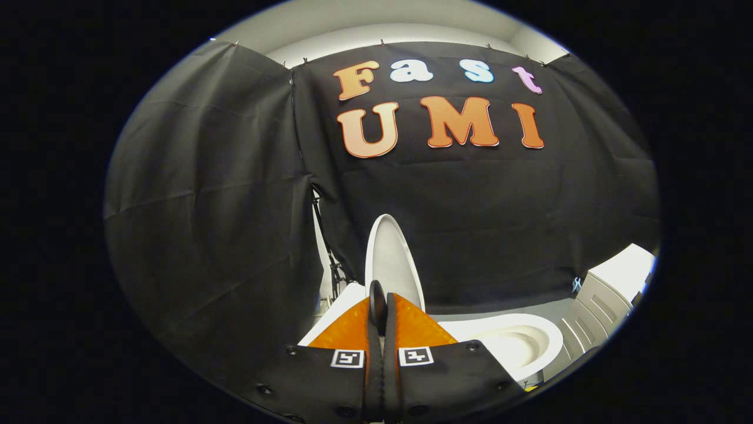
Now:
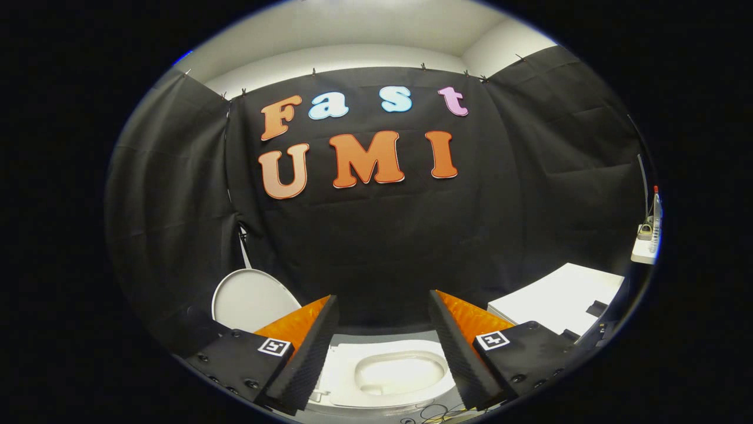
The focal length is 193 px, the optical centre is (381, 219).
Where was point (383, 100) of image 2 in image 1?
[465, 70]
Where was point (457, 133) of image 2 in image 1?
[538, 108]
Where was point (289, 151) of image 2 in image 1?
[375, 109]
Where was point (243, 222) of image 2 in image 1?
[317, 184]
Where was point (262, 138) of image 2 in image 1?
[340, 97]
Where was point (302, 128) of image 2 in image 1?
[386, 89]
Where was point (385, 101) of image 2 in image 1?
[467, 71]
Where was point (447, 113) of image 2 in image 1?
[525, 89]
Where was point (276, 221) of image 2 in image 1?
[356, 183]
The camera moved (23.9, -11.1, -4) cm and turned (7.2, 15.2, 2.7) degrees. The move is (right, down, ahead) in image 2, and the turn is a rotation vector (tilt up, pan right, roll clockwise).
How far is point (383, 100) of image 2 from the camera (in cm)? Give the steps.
In image 1: (465, 70)
Lens distortion: too large to triangulate
Depth by eye ≈ 102.8 cm
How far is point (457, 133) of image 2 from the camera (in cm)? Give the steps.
In image 1: (538, 108)
Lens distortion: too large to triangulate
Depth by eye ≈ 106.7 cm
